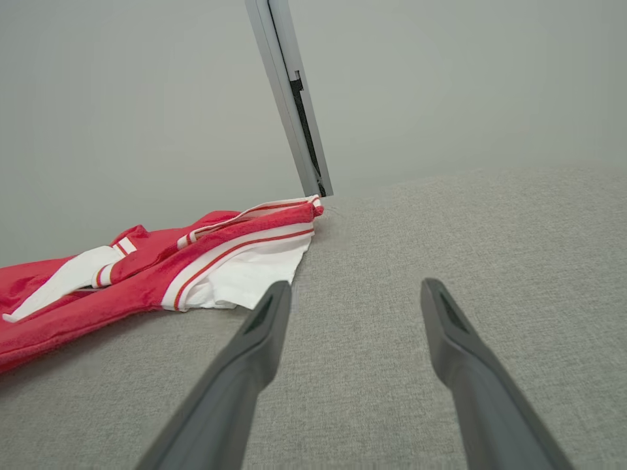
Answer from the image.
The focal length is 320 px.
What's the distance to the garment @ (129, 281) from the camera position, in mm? 297 mm
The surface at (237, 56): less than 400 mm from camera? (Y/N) N
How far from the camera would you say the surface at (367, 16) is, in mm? 588 mm
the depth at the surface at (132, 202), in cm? 79.1 cm
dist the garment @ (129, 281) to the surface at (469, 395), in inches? 12.0 in
